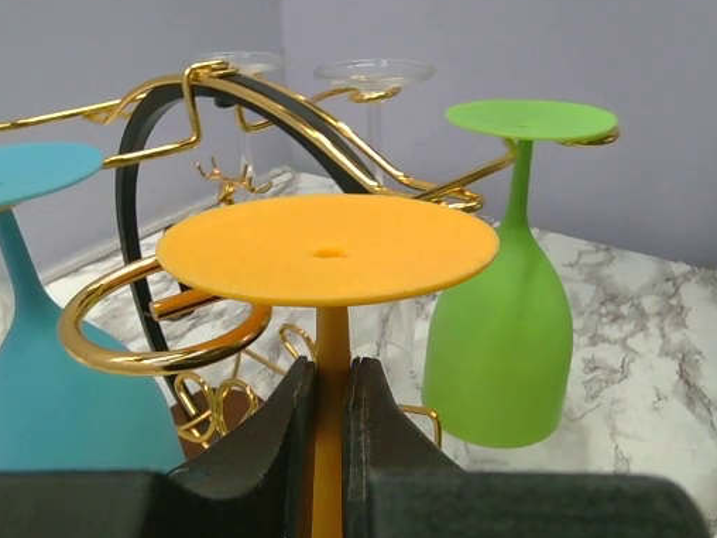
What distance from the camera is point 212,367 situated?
0.519 meters

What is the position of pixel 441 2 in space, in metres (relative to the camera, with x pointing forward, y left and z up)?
(0.786, -0.115, 0.370)

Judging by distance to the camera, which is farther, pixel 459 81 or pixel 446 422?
pixel 459 81

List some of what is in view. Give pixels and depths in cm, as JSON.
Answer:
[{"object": "stem", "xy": [326, 424], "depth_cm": 12.8}]

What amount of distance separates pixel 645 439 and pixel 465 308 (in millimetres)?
266

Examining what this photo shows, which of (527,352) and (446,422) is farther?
(446,422)

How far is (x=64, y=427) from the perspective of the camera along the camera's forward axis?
0.652 feet

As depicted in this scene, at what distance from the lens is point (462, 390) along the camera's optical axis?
11.64 inches

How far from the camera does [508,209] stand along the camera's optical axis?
27.6 cm

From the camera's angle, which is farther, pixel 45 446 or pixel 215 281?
pixel 45 446

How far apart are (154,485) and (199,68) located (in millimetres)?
238

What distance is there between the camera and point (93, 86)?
685 mm

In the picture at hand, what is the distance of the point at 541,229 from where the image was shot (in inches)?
32.87

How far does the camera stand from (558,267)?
0.696m

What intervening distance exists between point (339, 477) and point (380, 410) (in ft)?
0.119

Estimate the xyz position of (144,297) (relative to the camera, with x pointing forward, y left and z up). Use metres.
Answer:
(0.380, 0.147, -0.020)

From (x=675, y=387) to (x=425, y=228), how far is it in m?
0.470

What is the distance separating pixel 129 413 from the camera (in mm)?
217
